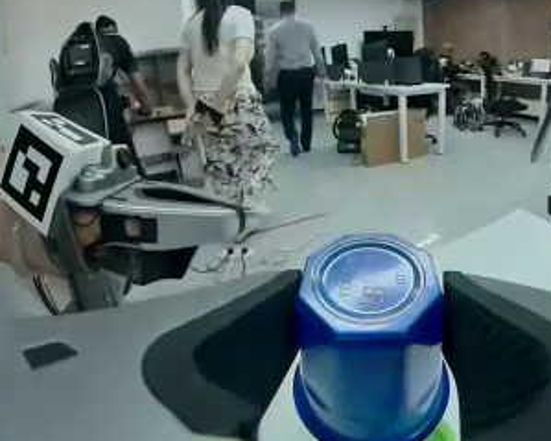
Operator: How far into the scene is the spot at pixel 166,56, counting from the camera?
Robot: 236.7cm
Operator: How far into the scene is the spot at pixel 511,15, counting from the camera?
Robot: 249.9cm
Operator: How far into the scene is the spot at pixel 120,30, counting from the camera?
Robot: 222.9cm
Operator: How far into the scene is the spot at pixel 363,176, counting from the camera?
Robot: 237.1cm
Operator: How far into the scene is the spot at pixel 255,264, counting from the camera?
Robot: 165.8cm
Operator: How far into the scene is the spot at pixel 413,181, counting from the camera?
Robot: 209.4cm
